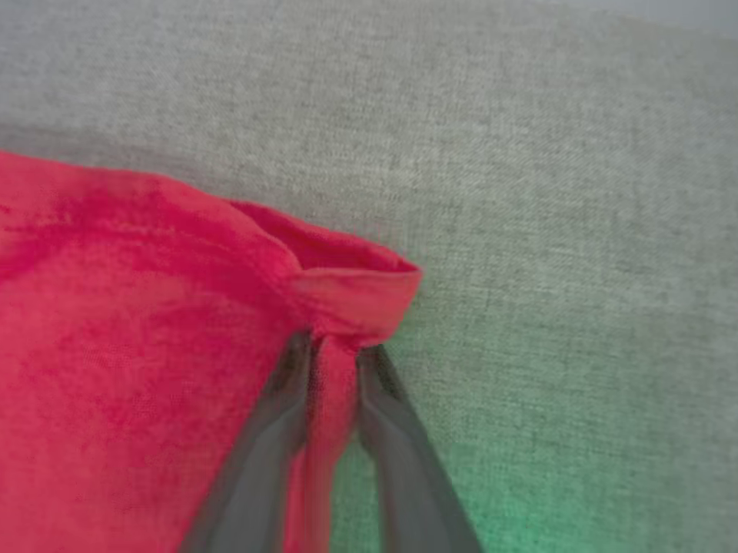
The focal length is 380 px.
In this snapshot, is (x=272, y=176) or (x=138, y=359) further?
(x=272, y=176)

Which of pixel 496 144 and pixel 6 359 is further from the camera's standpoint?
pixel 496 144

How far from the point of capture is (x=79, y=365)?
0.09m

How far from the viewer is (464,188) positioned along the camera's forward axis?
121 mm

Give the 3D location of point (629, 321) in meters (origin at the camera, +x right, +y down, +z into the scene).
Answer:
(0.073, 0.013, 0.115)

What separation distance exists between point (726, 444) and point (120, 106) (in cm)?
20.8

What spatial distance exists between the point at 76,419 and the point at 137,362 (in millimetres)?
22

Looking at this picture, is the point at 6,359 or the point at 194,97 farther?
the point at 194,97

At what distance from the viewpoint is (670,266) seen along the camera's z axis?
11.9 centimetres

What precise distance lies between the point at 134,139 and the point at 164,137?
11 mm

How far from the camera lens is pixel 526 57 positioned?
0.437 ft

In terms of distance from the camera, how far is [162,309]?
0.09 m

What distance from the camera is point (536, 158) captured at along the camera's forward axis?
12.5cm

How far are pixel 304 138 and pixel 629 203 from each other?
0.334 ft

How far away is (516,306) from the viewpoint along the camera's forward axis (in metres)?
0.11

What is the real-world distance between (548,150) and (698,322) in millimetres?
65

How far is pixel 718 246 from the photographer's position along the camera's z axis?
0.12m

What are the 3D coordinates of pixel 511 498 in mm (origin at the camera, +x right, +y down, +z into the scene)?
(37, 58, 103)

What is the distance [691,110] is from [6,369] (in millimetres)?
221

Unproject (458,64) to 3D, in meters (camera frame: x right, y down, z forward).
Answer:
(0.030, -0.071, 0.131)

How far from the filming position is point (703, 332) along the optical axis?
0.380 feet
